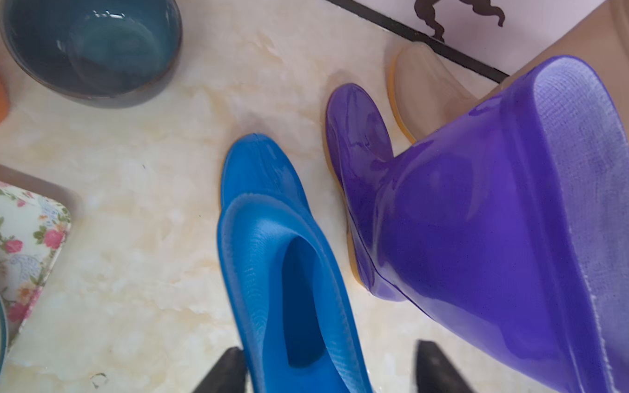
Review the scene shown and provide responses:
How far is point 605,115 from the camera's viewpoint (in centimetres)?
15.4

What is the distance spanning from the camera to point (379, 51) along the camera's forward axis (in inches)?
17.32

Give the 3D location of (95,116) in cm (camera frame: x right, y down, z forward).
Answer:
(-23.1, -7.9, 33.6)

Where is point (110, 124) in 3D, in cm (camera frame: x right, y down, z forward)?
(-21.7, -7.2, 33.9)

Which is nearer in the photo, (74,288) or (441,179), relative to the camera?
(441,179)

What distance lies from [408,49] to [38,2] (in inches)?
15.61

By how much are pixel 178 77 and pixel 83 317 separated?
0.827 ft

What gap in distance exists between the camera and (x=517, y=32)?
463 millimetres

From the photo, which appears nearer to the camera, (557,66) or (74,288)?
(557,66)

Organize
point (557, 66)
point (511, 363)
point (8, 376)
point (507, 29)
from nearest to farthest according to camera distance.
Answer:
point (557, 66) → point (511, 363) → point (8, 376) → point (507, 29)

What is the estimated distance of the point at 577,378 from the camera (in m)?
0.14

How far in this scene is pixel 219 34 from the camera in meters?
0.38

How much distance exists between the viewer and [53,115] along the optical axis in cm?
32.7

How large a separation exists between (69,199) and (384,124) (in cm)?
37.1

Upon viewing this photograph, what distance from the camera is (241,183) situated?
0.33 meters

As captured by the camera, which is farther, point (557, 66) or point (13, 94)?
point (13, 94)

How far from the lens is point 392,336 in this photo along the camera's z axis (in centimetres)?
38.9

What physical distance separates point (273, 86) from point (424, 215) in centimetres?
25.9

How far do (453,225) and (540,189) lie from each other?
2.23 inches

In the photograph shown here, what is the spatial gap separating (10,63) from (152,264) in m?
0.24

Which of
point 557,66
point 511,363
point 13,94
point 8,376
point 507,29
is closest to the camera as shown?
point 557,66

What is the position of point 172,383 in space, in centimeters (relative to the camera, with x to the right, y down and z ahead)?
(-14.1, 17.5, 32.3)

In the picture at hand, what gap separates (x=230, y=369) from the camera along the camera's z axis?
0.274 feet
